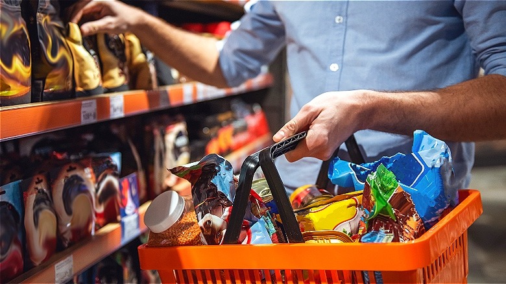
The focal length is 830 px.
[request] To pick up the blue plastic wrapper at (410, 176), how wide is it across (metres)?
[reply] about 0.213m
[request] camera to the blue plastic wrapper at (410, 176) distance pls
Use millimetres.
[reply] about 1462mm
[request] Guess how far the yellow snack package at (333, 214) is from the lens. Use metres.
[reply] about 1.405m
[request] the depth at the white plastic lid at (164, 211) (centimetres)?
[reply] about 139.6cm
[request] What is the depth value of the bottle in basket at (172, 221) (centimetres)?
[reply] about 138.3cm
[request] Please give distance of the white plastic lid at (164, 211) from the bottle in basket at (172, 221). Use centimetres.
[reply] about 2.5cm
